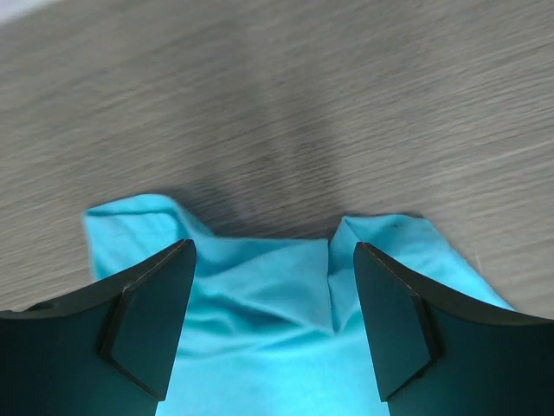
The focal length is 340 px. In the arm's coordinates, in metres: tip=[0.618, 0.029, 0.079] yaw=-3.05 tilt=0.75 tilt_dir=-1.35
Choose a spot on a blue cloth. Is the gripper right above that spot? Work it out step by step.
Blue cloth: at (273, 342)
Spot straight below the gripper: (282, 228)
Error right in the image ≈ -0.004 m
Error up in the image ≈ -0.067 m
Image right, in the arm's axes = (cos(yaw), sin(yaw)) = (cos(-3.05), sin(-3.05)) = (-0.996, -0.091)
Image up, in the arm's axes = (-sin(yaw), cos(yaw)) = (0.091, -0.996)
Move = error right × image right + error up × image up = -0.004 × (-0.996, -0.091) + (-0.067) × (0.091, -0.996) = (-0.002, 0.067) m
Target = tip + move = (0.618, 0.029) + (-0.002, 0.067) = (0.616, 0.096) m
Length of the move = √((-0.002)² + 0.067²) = 0.067 m
Lined up (within 0.02 m)? 0.067 ≥ 0.02, so no
